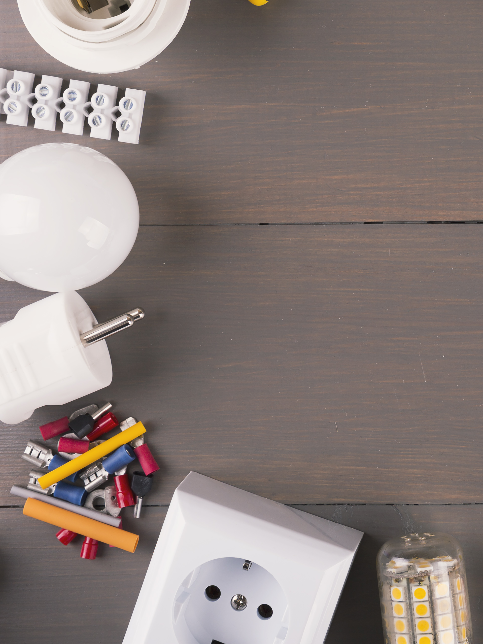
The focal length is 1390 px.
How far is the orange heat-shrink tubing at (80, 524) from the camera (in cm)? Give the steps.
Opposite edges: (25, 504), (136, 545)
Actual size ~ 4.3 cm
Apparent size = sqrt((136 - 25)**2 + (545 - 504)**2) = 118 px
Distance from the camera = focal length * actual size / apparent size = 1390 * 4.3 / 118 = 50.7 cm
